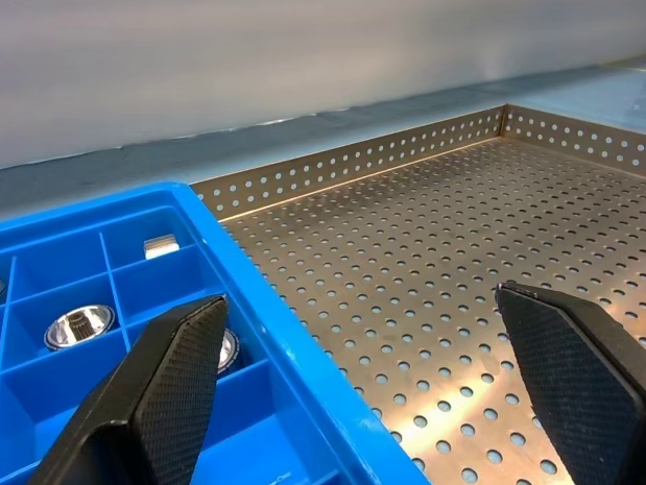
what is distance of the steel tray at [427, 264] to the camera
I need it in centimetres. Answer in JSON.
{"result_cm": 33.4}

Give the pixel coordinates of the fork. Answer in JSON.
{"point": null}

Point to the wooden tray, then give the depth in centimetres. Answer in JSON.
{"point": null, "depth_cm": null}

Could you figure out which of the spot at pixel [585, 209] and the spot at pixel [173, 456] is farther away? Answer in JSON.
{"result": "spot at pixel [585, 209]"}

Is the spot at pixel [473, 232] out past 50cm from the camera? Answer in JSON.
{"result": false}

